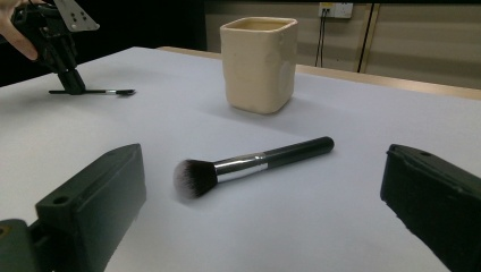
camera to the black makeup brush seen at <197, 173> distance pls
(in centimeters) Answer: 21.5 centimeters
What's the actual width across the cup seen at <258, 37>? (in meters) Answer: 0.096 meters
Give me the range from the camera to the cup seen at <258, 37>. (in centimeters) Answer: 27.4 centimeters
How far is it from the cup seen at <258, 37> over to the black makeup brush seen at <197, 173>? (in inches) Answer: 6.5 inches
